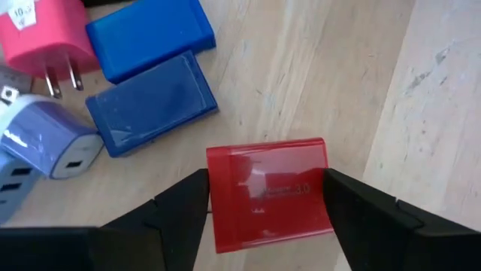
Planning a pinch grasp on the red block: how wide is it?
approx. 4.6 centimeters
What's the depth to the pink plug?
approx. 10.0 centimeters
